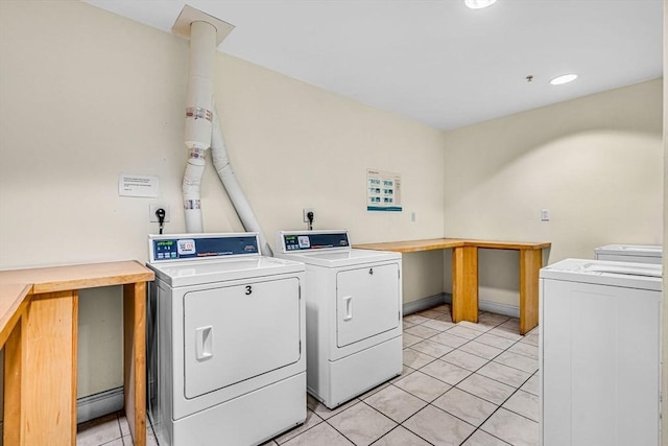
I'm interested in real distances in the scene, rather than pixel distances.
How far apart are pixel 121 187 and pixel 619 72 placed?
3830 millimetres

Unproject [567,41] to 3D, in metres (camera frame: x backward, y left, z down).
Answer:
(-2.18, -1.58, -1.23)

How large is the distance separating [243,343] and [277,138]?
1649mm

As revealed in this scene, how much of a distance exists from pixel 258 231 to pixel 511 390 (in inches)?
79.3

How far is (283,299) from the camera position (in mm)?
1694

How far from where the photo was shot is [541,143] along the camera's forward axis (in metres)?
3.45

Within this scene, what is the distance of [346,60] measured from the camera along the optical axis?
2.42 meters

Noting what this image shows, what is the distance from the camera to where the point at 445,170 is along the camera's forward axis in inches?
169

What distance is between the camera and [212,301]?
1.48 meters

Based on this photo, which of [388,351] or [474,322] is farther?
[474,322]

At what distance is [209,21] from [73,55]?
766 millimetres

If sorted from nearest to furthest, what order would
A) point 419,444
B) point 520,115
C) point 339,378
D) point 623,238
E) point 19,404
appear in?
point 19,404 → point 419,444 → point 339,378 → point 623,238 → point 520,115

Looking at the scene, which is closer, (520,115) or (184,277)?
(184,277)

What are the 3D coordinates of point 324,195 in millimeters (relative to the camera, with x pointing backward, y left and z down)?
(-2959, 91, -249)

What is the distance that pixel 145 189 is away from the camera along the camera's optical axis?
1.98 m

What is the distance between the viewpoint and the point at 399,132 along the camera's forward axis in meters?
3.68

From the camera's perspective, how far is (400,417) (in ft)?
6.04

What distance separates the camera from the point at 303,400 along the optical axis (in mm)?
1767

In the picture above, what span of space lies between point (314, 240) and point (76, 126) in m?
1.65

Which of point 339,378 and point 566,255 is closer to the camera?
point 339,378

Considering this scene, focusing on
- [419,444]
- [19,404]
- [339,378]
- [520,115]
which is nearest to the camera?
[19,404]

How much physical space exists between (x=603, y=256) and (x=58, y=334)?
3.56m

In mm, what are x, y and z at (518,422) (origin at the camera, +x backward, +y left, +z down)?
(-1776, -1016, 1099)
